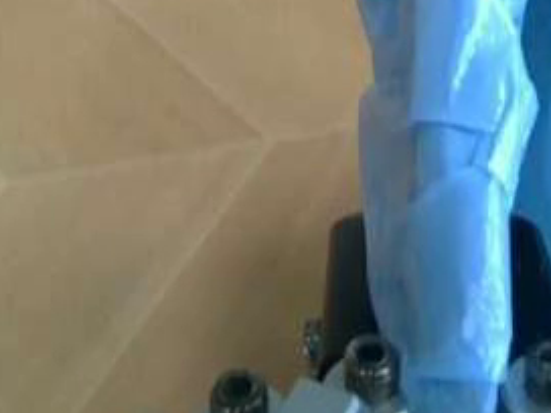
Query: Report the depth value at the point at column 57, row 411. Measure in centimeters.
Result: 45.7 cm
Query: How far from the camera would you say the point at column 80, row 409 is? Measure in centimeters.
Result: 45.5 cm
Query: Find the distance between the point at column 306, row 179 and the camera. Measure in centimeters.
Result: 49.5 cm
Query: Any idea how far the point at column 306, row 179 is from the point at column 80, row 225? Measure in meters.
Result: 0.168 m
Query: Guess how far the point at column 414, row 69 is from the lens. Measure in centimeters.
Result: 8.6 cm
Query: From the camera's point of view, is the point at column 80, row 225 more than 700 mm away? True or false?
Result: false
